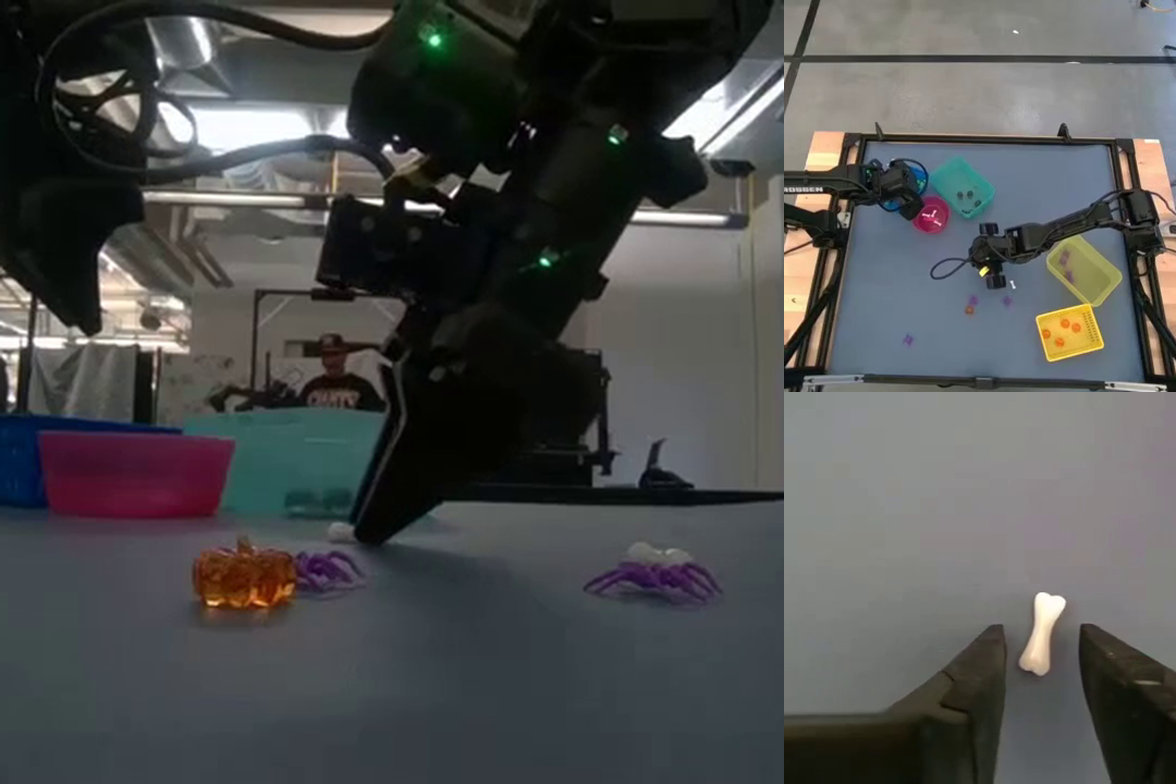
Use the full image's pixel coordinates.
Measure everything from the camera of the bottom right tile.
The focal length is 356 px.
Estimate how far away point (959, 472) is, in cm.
11.9
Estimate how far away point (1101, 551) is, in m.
0.120
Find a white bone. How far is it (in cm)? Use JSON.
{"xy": [1039, 632], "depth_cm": 11.0}
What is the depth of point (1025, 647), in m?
0.112
